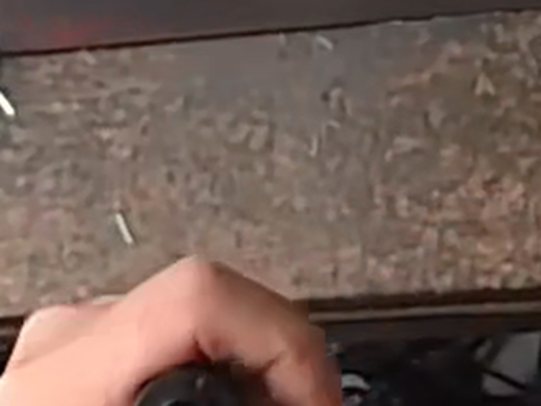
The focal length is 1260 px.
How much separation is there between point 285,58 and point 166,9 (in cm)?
5.0

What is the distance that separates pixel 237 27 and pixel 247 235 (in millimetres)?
86

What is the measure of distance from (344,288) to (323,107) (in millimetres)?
74

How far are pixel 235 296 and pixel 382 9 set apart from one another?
30.2 centimetres

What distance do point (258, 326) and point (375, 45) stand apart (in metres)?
0.298

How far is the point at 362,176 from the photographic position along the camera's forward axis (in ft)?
1.623

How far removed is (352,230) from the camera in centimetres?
48.7

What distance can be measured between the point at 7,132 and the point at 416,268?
17.0 centimetres

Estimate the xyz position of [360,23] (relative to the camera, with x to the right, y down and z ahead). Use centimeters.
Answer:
(3.7, -7.2, 51.1)

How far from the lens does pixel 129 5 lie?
1.669 ft

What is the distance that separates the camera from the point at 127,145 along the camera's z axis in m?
0.507

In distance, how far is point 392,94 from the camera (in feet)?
1.656

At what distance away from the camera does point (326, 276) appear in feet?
1.585

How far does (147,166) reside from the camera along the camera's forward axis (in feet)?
1.653

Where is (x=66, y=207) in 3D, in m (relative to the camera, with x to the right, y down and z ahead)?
(-0.078, 0.002, 0.501)

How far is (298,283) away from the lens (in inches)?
18.99

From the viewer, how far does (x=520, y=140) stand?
49.4 cm

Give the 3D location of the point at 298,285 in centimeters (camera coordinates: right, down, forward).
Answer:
(1.1, 3.1, 48.2)
